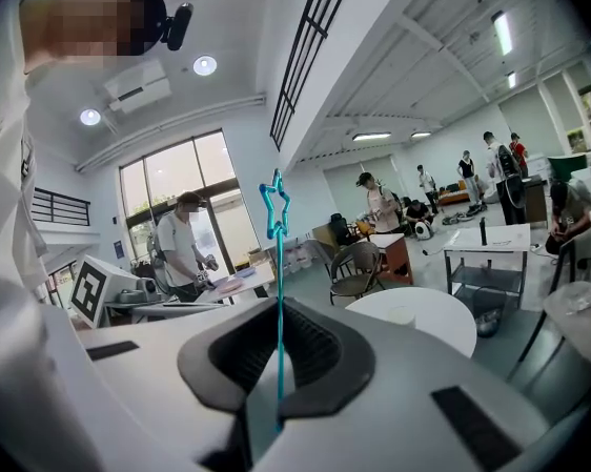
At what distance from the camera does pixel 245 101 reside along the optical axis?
3386mm

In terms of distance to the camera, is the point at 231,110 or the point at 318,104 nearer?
the point at 318,104

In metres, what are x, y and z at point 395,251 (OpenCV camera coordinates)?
(1.251, 0.213, 1.827)

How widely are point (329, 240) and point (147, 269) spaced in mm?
4830

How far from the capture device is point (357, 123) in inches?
98.87

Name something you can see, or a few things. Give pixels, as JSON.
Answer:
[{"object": "thin blue-green star stick", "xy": [278, 263]}]

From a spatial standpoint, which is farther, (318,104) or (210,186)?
(210,186)

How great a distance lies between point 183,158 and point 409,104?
5896 millimetres

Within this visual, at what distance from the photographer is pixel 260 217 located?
158.17 inches

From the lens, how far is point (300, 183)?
13.983ft

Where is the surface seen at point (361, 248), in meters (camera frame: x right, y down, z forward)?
(0.648, 0.130, 1.522)

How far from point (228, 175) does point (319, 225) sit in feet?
9.53

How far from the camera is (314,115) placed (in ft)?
6.04

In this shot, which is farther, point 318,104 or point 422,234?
point 422,234

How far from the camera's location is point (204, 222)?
386.8 cm

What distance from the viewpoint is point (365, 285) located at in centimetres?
130.0

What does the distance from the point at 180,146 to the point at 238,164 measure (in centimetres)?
199.3

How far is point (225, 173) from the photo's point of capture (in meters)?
3.96
